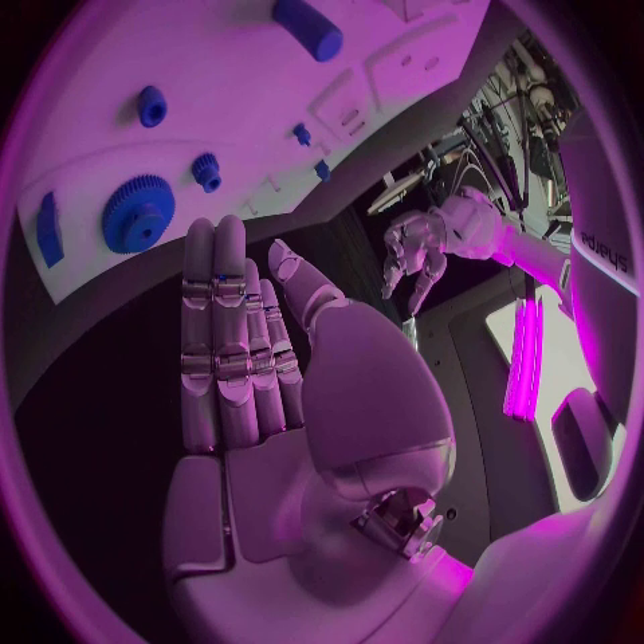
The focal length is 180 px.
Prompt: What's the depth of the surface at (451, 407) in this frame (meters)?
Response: ~1.46 m

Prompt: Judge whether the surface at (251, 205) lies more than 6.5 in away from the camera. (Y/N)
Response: Y

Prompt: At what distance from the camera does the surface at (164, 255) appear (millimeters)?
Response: ~171 mm

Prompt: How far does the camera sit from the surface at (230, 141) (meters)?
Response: ~0.11 m

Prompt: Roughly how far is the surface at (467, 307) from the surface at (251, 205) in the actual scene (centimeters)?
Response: ~306 cm

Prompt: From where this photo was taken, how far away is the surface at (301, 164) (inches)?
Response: ~9 in

